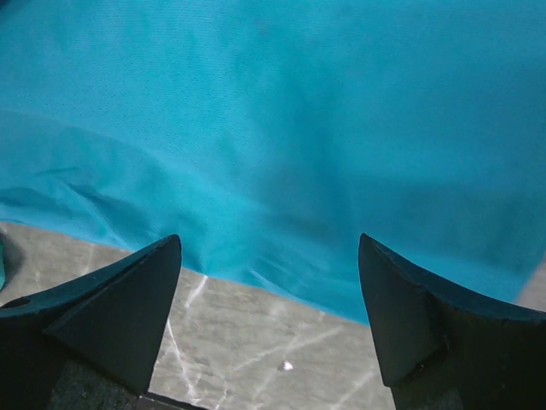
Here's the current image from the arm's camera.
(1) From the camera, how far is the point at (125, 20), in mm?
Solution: 167
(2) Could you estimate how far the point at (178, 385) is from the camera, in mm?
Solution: 272
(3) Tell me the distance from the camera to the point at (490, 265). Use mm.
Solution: 171
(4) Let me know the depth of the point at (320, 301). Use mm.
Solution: 206
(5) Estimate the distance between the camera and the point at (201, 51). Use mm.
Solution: 164
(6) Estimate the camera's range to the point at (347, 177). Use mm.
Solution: 172
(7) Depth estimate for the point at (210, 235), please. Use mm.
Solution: 202
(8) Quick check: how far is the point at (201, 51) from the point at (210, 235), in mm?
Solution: 101
